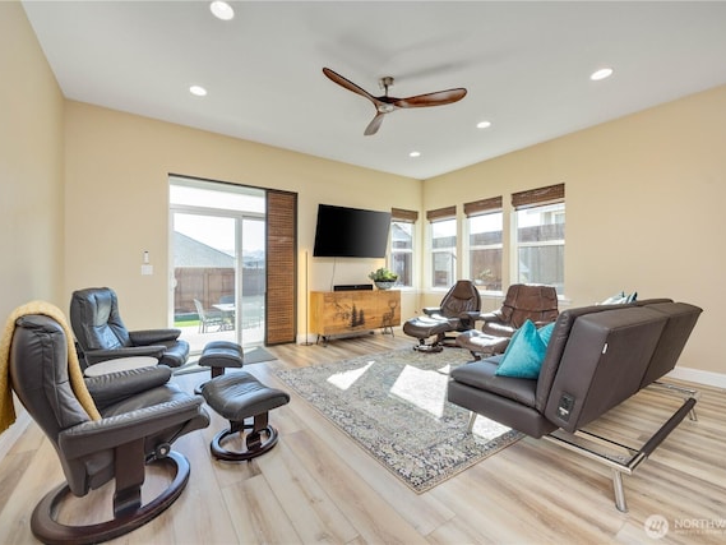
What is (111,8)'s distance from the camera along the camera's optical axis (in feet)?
7.04

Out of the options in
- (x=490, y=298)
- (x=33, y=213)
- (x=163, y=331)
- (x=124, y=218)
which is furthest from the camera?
(x=490, y=298)

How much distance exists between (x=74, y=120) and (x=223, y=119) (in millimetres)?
1504

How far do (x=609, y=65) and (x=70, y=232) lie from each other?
5.47m

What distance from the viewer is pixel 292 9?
220cm

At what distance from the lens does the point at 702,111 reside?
3.36m

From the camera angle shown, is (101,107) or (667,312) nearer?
(667,312)

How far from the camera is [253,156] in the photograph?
4.50 m

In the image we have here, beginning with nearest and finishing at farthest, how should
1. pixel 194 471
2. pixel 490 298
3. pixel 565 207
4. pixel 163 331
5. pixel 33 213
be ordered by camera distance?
1. pixel 194 471
2. pixel 33 213
3. pixel 163 331
4. pixel 565 207
5. pixel 490 298

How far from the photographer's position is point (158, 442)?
60.0 inches

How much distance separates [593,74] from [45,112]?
4.86m

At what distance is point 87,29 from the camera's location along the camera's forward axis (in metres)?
2.34

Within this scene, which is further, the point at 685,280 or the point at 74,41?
the point at 685,280

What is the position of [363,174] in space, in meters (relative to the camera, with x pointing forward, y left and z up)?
(5.69, 0.01, 1.74)

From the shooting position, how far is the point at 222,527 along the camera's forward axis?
4.65 feet

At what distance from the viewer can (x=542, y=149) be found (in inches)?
182

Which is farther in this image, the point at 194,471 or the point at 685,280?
the point at 685,280

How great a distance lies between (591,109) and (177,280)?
5.36 metres

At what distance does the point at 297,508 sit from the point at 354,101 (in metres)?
3.47

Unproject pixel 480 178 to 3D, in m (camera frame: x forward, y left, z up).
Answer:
(5.46, -1.96, 1.58)

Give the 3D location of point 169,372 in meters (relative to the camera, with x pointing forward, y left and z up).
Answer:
(1.97, 1.21, -0.62)

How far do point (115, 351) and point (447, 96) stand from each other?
10.9 ft

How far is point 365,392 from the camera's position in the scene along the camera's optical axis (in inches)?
118
